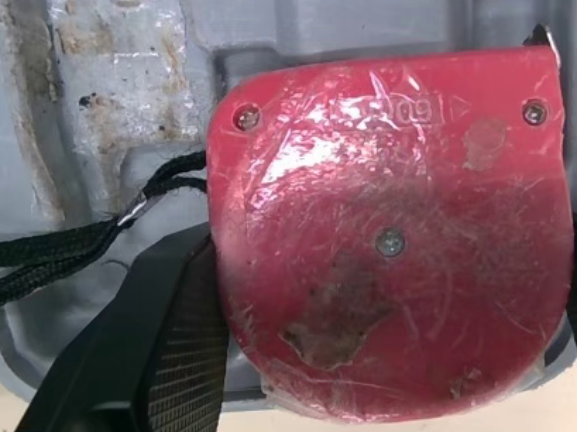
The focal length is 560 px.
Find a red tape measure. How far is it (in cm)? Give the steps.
Location: (385, 260)
Endpoints: (375, 60), (414, 419)
Apparent span = sqrt((414 - 375)**2 + (419 - 60)**2) = 361 px
True span ~ 5.7 cm
Distance from the camera = focal length * true span / apparent span = 560 * 5.7 / 361 = 8.8 cm
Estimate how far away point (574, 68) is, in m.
0.105
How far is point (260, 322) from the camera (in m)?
0.086
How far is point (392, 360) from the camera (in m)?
0.086
